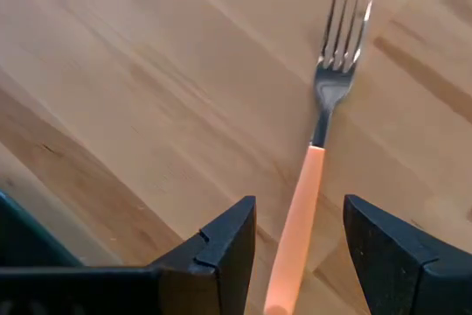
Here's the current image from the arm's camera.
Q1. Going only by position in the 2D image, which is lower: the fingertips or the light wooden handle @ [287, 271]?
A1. the light wooden handle @ [287, 271]

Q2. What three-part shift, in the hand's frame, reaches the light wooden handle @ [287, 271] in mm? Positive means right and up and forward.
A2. [-4, -74, +46]

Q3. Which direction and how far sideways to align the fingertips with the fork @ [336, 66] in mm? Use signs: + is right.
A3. +27

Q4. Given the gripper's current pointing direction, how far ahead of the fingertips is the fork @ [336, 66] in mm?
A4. 92

